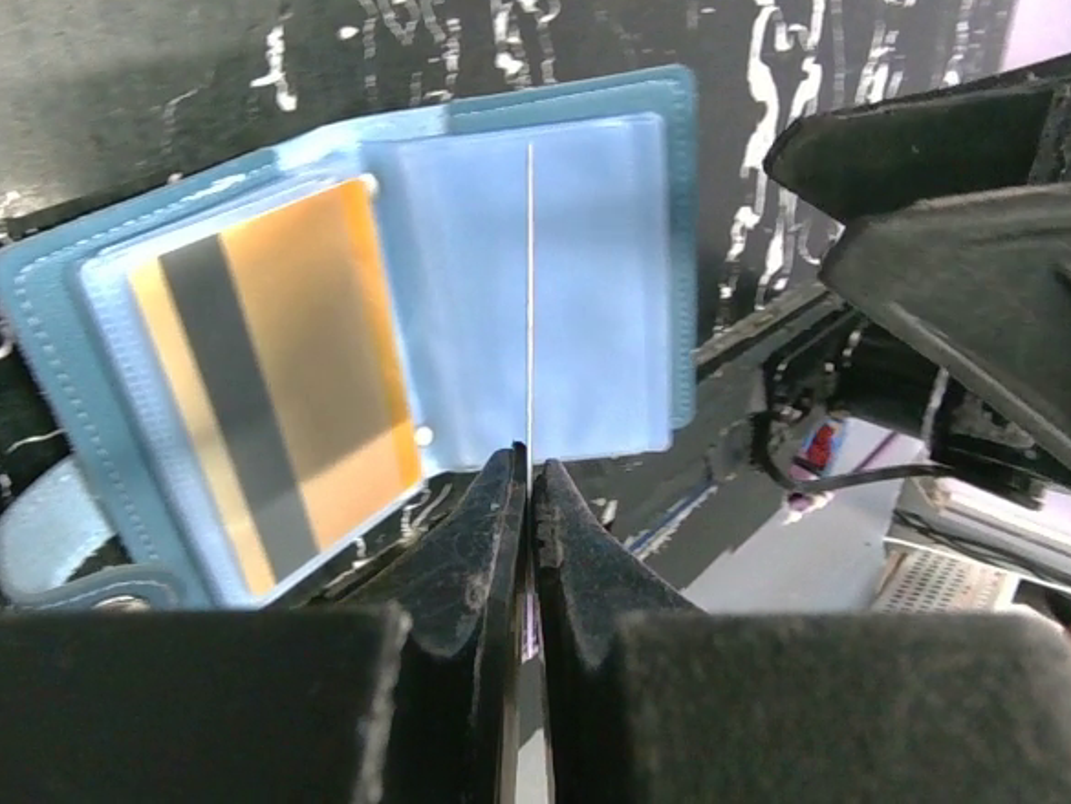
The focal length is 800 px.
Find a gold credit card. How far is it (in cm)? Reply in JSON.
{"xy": [264, 301], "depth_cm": 16.2}
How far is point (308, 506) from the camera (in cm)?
18.9
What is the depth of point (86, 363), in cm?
14.2
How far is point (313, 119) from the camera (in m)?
0.171
